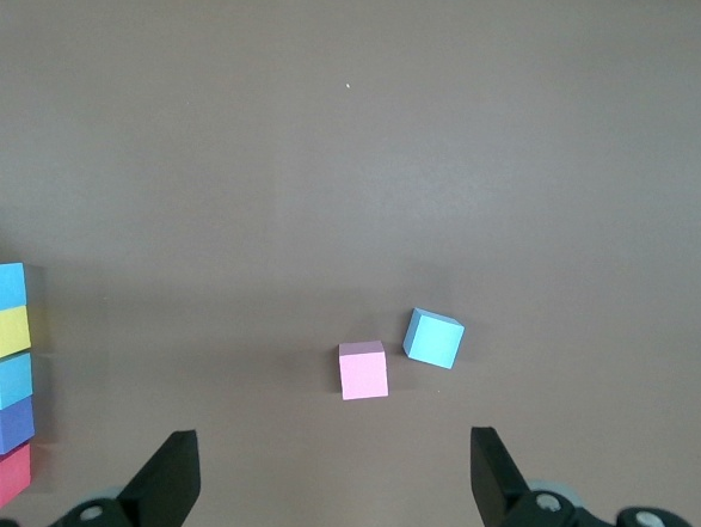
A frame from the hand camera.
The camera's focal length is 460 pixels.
Checking: how far is pixel (286, 373) from my camera right now?
Options: 1.184 metres | 0.374 metres | 0.210 metres | 0.665 metres
0.665 metres
What is the depth value of pixel (560, 280)?
Options: 0.947 metres | 0.656 metres
0.656 metres
Report the depth value at pixel (361, 42).
Options: 1.825 metres | 1.073 metres | 0.631 metres | 0.371 metres
0.631 metres
